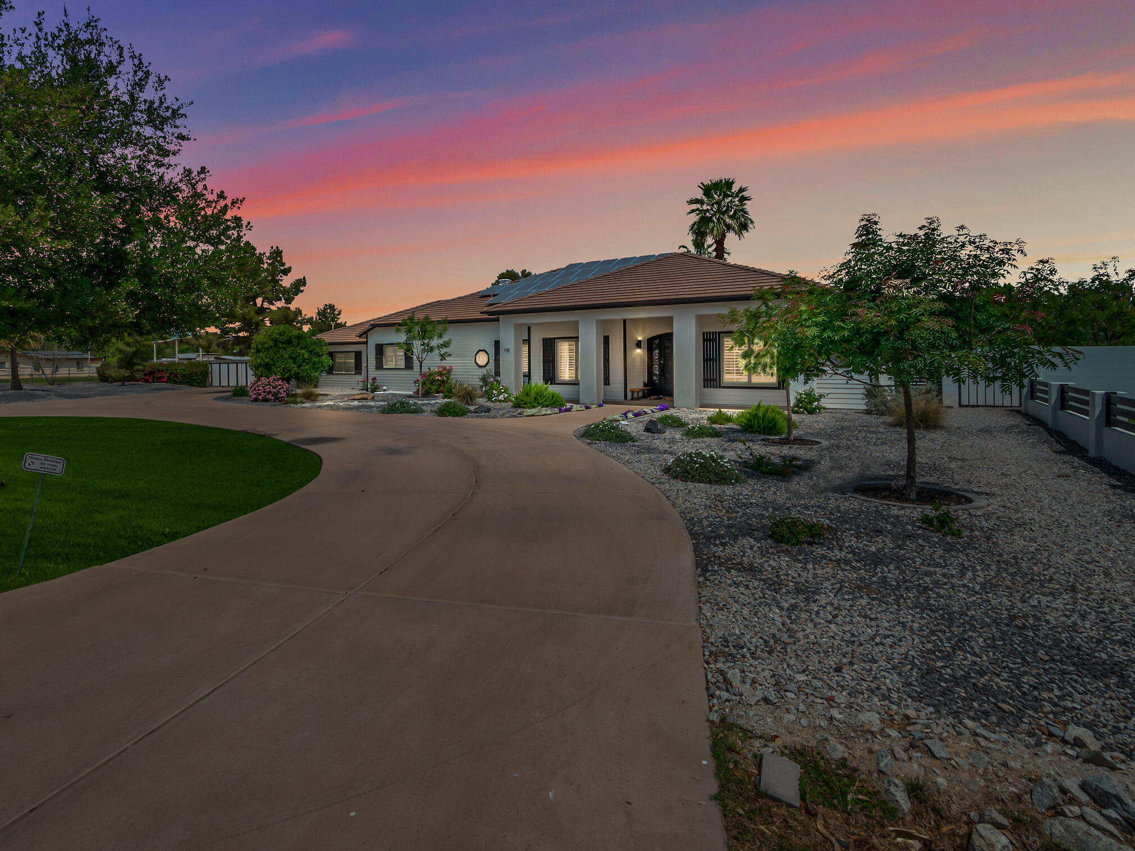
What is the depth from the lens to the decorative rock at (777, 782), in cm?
290.2
